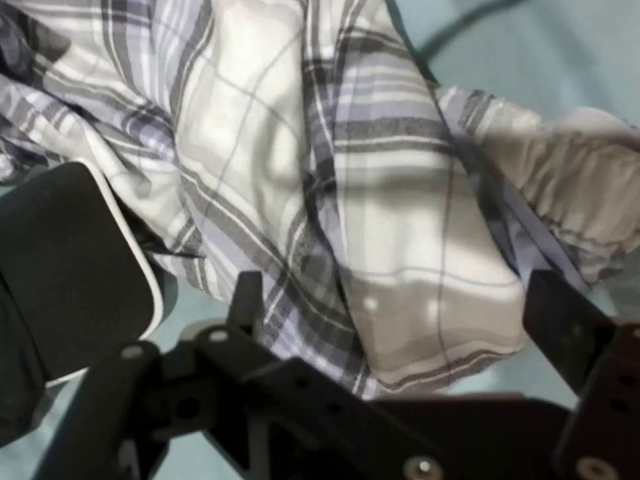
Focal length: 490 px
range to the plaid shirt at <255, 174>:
8.4 inches
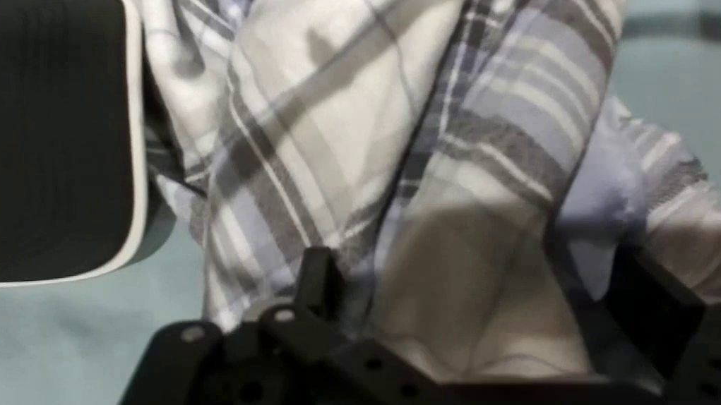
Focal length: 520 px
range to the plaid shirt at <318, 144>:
6.1 inches
